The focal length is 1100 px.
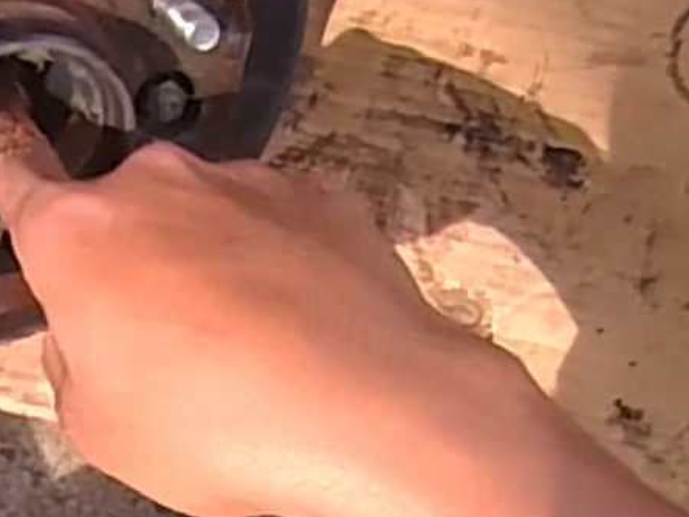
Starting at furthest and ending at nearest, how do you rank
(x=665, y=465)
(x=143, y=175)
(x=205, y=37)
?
(x=665, y=465) > (x=205, y=37) > (x=143, y=175)

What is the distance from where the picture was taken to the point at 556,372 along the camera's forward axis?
1.469ft

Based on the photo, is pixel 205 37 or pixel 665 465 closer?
pixel 205 37

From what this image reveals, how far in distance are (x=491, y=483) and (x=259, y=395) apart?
0.052 meters

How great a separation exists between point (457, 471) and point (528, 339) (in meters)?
0.233

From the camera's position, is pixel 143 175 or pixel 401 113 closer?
pixel 143 175

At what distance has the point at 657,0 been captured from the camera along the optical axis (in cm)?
44.6

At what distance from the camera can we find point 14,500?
1.549ft

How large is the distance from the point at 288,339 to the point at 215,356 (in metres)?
0.016

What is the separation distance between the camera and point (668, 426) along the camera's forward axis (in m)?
0.442

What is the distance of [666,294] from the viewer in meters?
0.443

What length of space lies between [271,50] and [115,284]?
0.629 feet

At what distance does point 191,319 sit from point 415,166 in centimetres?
22.8

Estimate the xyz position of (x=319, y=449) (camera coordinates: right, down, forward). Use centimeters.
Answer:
(-0.5, 4.0, 22.7)

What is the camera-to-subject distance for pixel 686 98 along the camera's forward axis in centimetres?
44.3

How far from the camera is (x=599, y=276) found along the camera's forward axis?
446 mm

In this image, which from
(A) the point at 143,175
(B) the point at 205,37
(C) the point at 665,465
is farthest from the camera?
(C) the point at 665,465

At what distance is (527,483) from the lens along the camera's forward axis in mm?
226

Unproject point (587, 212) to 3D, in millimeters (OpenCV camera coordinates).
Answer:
(100, -19, 447)

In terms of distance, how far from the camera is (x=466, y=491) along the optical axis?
22.3 cm

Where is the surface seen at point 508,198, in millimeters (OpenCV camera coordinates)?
(68, -24, 453)

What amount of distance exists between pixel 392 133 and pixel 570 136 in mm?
73
